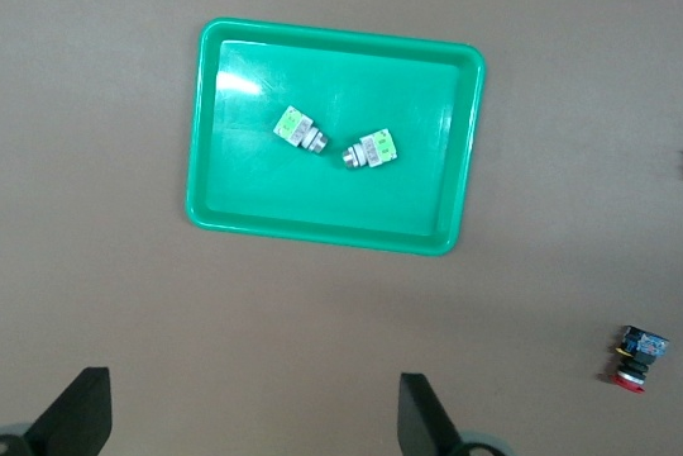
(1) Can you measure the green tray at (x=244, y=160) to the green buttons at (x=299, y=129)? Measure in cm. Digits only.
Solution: 8.2
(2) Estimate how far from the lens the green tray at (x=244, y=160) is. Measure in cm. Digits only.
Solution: 62.0
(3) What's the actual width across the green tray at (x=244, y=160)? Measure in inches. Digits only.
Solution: 13.4
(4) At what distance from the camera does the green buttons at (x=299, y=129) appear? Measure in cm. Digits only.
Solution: 58.5
